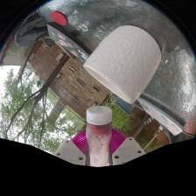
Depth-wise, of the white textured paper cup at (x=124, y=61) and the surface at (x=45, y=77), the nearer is the white textured paper cup at (x=124, y=61).
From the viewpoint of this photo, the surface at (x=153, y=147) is 2.51 metres away.
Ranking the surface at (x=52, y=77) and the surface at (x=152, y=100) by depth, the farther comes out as the surface at (x=52, y=77).
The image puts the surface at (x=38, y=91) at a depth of 3.15 metres.
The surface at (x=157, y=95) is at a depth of 0.19 metres.
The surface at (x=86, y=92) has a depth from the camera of 3.47 metres.
